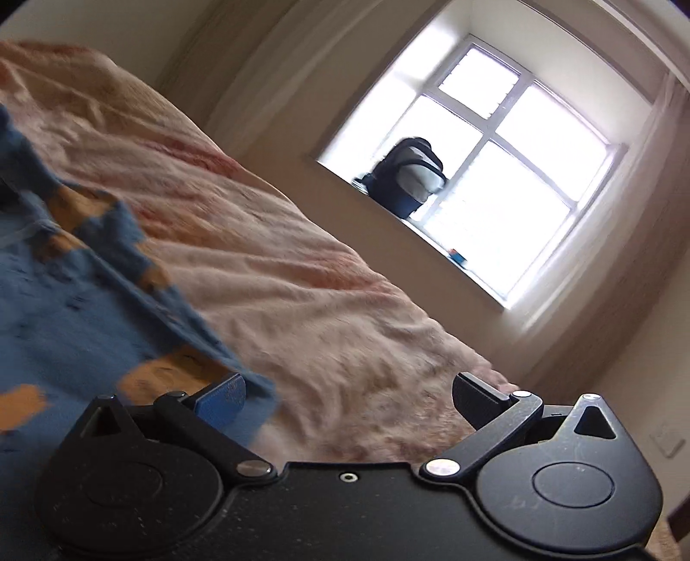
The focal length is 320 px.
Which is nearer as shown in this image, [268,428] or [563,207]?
[268,428]

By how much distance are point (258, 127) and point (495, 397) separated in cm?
179.2

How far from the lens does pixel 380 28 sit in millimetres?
1284

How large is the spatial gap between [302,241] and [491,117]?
7.306 feet

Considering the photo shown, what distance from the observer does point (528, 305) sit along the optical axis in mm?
1355

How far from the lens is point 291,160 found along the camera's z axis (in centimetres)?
157.7

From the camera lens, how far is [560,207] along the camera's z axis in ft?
6.03

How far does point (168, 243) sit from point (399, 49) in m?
1.71

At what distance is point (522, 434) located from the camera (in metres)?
0.07

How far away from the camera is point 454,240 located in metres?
1.97

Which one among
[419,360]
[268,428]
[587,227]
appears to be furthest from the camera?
[587,227]

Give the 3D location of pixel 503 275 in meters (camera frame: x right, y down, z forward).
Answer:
(0.999, -0.147, 1.926)

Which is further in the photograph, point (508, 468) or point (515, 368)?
point (515, 368)

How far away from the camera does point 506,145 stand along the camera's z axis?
1.89 metres

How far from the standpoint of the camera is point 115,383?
11.1 cm

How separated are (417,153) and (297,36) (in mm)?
947

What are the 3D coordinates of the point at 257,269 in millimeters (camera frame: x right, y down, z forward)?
(-79, -25, 267)
